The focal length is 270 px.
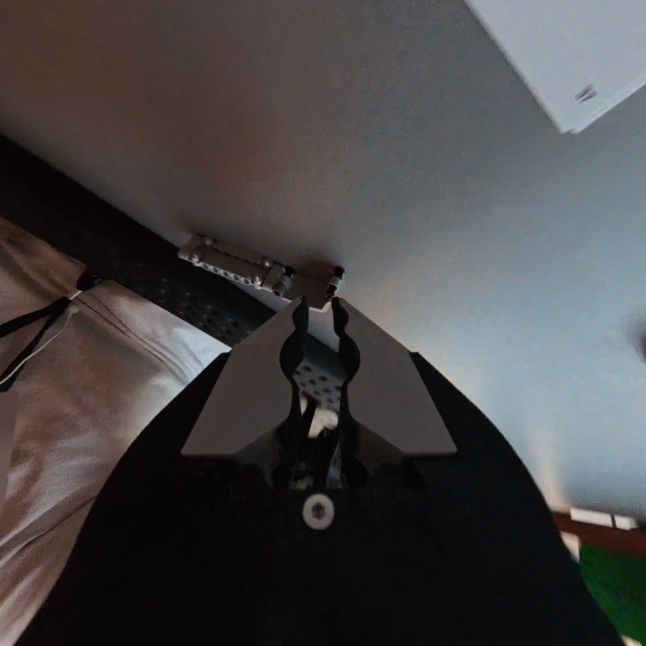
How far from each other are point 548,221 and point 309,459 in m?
1.93

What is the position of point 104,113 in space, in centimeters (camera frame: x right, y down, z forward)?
(-11.9, -11.4, 14.8)

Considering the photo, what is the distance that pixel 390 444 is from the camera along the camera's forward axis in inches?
2.57

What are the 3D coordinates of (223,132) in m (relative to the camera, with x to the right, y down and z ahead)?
(-0.049, -0.094, 0.134)

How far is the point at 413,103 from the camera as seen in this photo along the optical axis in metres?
0.10

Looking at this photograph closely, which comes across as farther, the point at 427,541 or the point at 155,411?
the point at 155,411

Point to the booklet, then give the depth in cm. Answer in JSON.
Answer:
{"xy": [566, 52], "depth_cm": 7.9}

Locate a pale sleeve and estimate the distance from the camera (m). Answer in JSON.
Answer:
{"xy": [87, 384], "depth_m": 0.297}

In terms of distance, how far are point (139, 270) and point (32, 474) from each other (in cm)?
22.6

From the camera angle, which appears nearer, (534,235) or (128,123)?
(534,235)

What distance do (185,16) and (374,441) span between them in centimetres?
16.3

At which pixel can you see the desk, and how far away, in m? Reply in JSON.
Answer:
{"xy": [419, 209], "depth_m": 0.133}

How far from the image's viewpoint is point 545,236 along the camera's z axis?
0.405 feet

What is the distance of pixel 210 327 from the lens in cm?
28.5

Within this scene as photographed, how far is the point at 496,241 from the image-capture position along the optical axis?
0.13 metres

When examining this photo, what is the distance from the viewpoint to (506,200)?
0.385ft

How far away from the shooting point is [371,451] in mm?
68

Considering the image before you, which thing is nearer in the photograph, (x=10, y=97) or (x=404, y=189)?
(x=404, y=189)

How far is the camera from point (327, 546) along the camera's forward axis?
46 mm

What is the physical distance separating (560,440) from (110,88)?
43.3 centimetres
